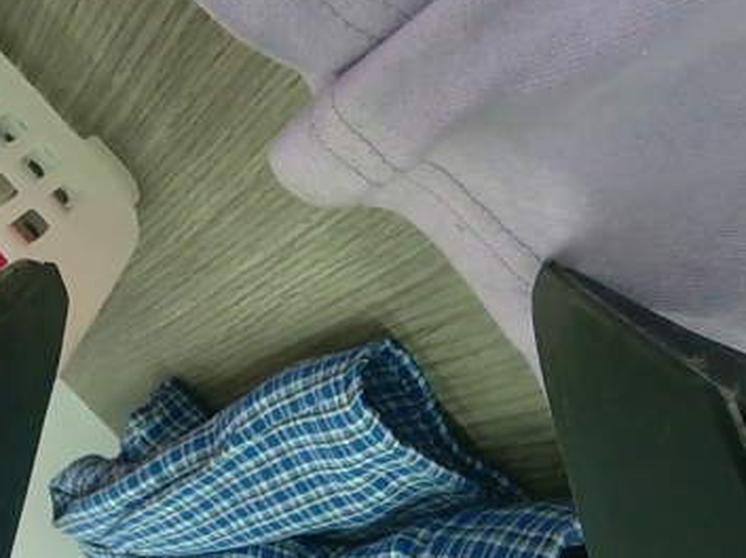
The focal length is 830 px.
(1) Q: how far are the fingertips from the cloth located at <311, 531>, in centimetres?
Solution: The fingertips are 10.7 cm from the cloth located at <311, 531>.
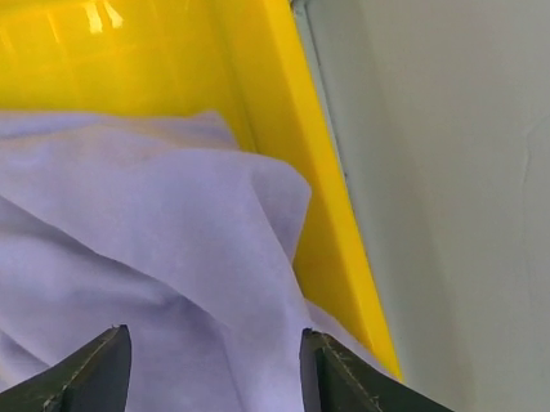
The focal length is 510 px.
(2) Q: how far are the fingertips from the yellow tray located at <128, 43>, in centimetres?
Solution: The fingertips are 18.9 cm from the yellow tray located at <128, 43>.
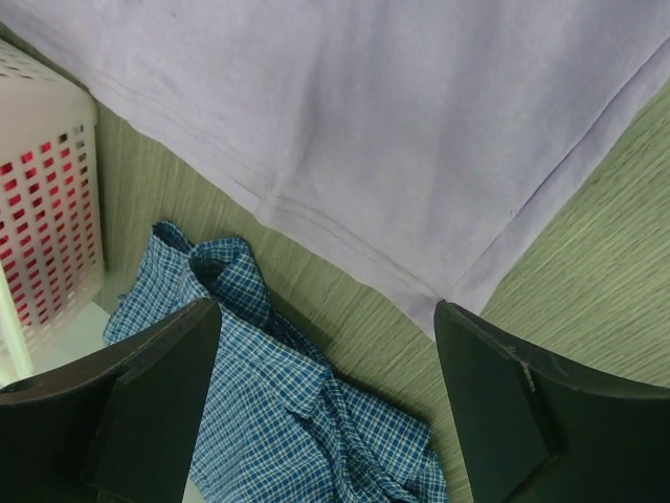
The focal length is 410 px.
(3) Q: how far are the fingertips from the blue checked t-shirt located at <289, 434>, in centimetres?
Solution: The fingertips are 17.4 cm from the blue checked t-shirt located at <289, 434>.
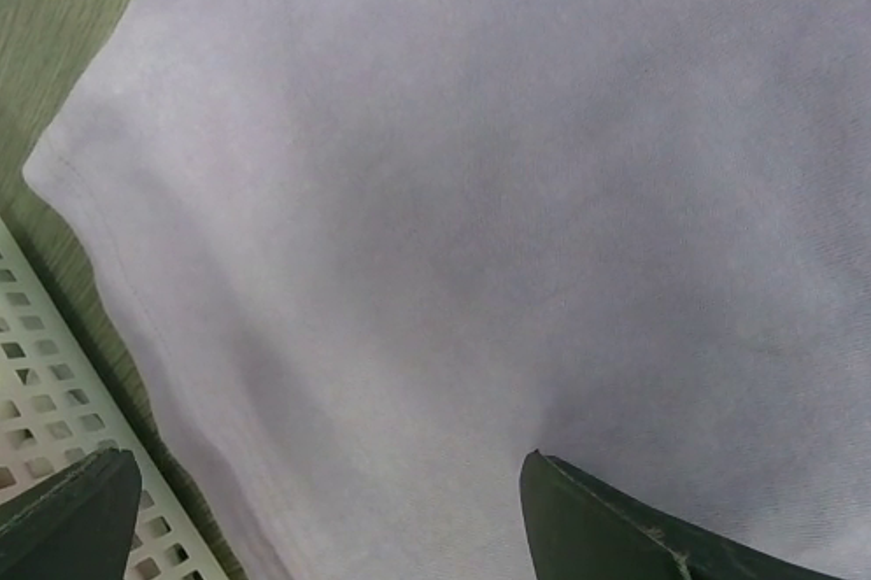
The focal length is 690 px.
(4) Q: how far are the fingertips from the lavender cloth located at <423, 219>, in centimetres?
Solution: The fingertips are 6.0 cm from the lavender cloth located at <423, 219>.
